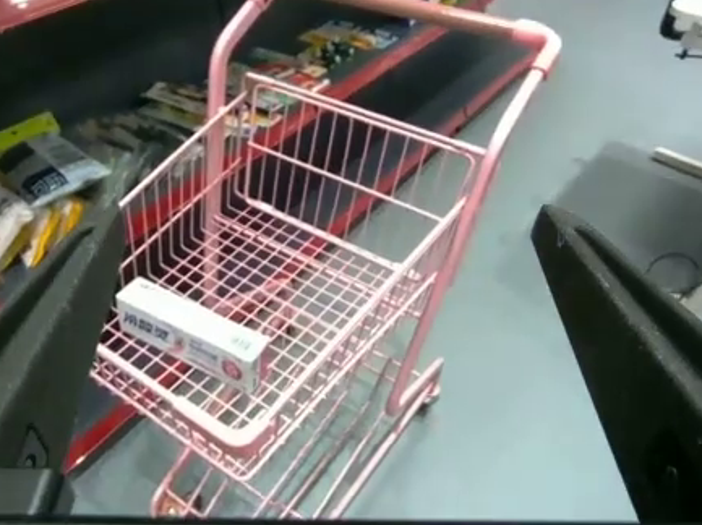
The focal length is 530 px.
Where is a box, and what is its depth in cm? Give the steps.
Pixel: (213, 342)
Edge pixels: (180, 358), (204, 307)
Size in pixels = √((204 − 180)² + (358 − 307)²) = 56 px
True size ≈ 6.5 cm
Depth = focal length × true size / size in pixels = 530 × 6.5 / 56 = 61.5 cm
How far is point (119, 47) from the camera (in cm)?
113.7
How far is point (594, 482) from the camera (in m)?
1.139
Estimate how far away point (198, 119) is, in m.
1.154
